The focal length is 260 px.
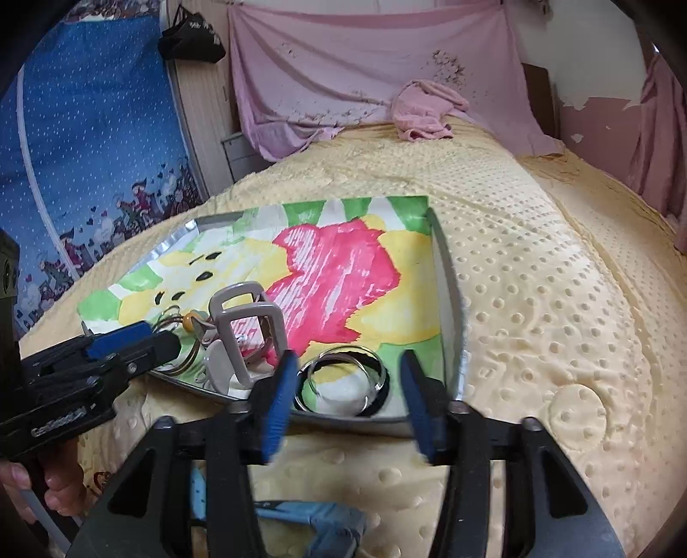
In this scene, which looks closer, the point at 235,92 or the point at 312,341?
the point at 312,341

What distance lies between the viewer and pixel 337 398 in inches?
5.63

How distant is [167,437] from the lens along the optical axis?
5.8cm

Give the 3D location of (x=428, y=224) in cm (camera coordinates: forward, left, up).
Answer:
(27.4, -9.1, 7.2)

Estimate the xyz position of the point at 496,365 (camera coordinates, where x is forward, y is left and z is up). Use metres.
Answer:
(0.147, -0.099, -0.049)

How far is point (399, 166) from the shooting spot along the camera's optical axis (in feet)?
1.809

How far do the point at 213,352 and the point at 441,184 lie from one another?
1.408ft

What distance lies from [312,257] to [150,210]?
94.5 centimetres

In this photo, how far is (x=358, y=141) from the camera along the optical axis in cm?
91.2

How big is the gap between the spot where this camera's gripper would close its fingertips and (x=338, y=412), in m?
0.033

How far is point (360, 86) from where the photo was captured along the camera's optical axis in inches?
41.55

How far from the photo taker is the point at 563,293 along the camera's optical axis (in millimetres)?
176

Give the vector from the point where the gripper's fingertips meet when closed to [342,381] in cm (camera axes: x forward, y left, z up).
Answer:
(2.3, 0.3, -1.9)

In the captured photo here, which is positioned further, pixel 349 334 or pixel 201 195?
pixel 201 195

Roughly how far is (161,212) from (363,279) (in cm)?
103.1

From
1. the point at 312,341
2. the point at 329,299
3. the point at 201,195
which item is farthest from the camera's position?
the point at 201,195

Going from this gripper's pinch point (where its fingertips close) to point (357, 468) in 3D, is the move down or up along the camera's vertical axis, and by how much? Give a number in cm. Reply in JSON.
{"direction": "down", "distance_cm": 5.0}

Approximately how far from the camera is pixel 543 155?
827mm

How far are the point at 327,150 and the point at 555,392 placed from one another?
91.8 centimetres

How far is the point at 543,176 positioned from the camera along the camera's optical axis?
0.609m

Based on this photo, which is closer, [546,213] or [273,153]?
[546,213]

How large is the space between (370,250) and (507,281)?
5.48 inches

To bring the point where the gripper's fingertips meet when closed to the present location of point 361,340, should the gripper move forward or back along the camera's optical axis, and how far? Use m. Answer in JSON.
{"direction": "forward", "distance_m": 0.048}

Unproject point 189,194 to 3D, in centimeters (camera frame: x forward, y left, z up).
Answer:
(102.2, 72.7, 44.8)

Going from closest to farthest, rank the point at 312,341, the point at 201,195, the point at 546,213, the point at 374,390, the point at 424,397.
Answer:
the point at 424,397
the point at 374,390
the point at 312,341
the point at 546,213
the point at 201,195

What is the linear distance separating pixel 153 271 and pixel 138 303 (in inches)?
2.30

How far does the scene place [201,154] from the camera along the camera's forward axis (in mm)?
1095
